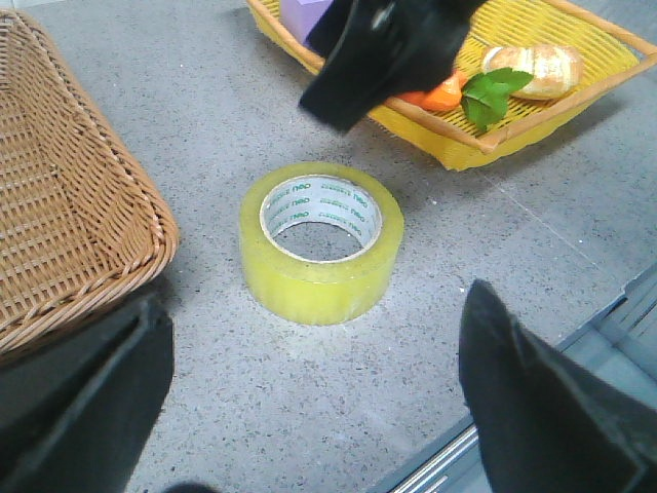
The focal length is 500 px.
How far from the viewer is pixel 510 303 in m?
0.357

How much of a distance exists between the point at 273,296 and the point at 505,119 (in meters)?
0.301

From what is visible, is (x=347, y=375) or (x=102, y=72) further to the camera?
(x=102, y=72)

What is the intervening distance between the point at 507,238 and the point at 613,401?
342mm

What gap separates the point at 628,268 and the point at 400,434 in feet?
0.753

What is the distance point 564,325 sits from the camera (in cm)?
34.8

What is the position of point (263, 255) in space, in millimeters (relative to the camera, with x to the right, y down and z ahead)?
(-41, 19, 308)

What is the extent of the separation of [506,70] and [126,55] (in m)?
0.385

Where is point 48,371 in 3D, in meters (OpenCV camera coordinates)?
(-0.042, 0.022, 0.076)

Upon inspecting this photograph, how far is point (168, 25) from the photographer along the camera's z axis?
592 millimetres

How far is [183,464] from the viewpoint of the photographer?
26.8 cm

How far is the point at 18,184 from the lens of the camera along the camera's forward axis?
377 mm

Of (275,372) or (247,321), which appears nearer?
(275,372)

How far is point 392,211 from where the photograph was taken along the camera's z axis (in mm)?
343

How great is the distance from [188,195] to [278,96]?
162 millimetres

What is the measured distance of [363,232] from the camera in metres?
0.374

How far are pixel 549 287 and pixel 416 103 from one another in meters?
0.209

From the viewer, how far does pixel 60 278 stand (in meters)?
0.324

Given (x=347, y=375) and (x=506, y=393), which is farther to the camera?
(x=347, y=375)

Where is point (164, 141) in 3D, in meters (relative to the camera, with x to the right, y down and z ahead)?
(-0.146, -0.073, 0.448)

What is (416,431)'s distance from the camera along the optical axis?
290mm

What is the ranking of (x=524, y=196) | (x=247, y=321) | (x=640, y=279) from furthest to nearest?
1. (x=524, y=196)
2. (x=640, y=279)
3. (x=247, y=321)

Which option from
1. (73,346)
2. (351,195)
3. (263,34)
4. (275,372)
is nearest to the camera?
(73,346)
